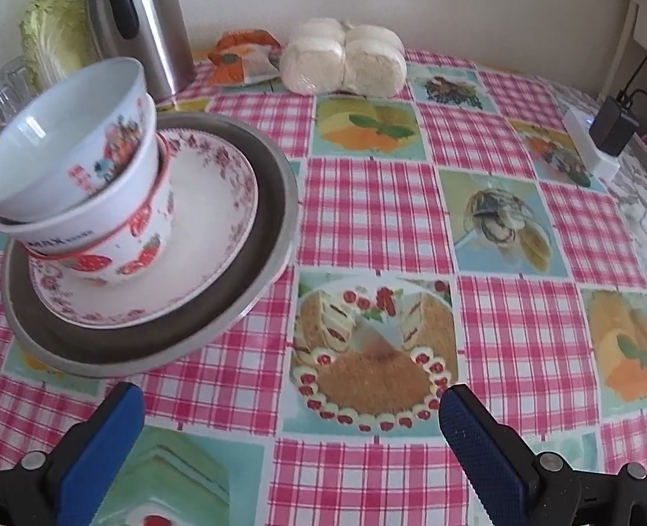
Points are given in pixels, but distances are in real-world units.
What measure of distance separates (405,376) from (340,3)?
54.8cm

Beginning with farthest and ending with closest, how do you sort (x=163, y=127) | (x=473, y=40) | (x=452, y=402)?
(x=473, y=40) > (x=163, y=127) > (x=452, y=402)

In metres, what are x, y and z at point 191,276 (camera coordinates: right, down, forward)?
(-0.085, 0.008, 0.219)

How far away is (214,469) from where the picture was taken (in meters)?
0.179

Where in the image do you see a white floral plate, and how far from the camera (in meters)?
[212,221], 0.248 meters

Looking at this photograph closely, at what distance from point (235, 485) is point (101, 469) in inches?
5.29

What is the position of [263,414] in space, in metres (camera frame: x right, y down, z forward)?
(-0.036, 0.093, 0.201)

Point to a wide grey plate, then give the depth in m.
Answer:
(248,278), 0.196 m

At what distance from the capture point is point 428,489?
0.175m

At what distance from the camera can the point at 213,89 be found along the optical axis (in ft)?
1.346

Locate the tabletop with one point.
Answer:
(501, 312)

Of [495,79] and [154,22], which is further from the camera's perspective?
[495,79]

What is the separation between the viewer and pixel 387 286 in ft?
0.832

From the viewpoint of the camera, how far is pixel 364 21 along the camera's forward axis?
48.6 centimetres

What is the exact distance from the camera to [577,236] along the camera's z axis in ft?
0.941

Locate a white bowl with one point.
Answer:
(63, 151)

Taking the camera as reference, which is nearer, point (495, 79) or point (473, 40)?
point (495, 79)

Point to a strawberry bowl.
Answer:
(131, 243)

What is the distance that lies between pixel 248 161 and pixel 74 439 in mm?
215

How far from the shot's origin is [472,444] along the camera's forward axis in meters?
0.083

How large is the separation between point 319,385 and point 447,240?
0.510 ft

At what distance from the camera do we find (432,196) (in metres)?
0.305
